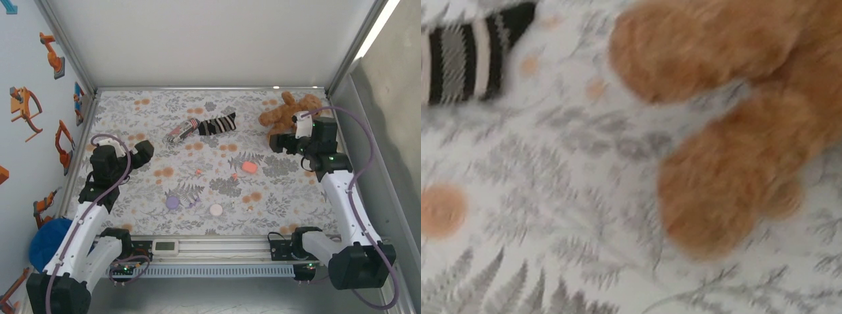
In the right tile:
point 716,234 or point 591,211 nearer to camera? Looking at point 716,234 and point 591,211, what sits nearer the lens is point 716,234.
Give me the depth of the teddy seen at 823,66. From the look of it, the teddy seen at 823,66 is 31.3 centimeters from the camera.
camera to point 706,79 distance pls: In camera coordinates, point 706,79 has a depth of 29.3 centimeters.
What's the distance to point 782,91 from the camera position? The picture puts point 782,91 at a depth of 31.4 centimeters.
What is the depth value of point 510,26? In camera coordinates, point 510,26 has a depth of 41.0 centimeters.
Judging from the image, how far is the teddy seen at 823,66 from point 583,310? The segment joining the teddy seen at 823,66 and point 583,310 has a length of 19.4 centimeters.
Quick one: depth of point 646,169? From where the picture was taken, point 646,169 is about 36.0 centimeters away.
